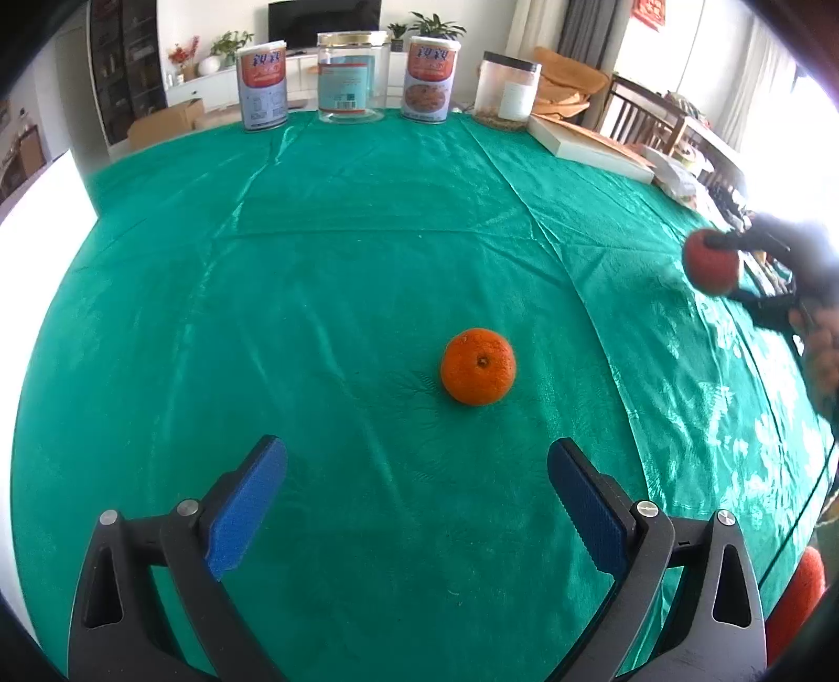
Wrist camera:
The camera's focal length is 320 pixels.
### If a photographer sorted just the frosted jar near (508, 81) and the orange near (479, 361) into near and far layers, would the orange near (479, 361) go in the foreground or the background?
the foreground

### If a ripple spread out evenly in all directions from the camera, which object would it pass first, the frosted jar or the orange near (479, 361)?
the orange

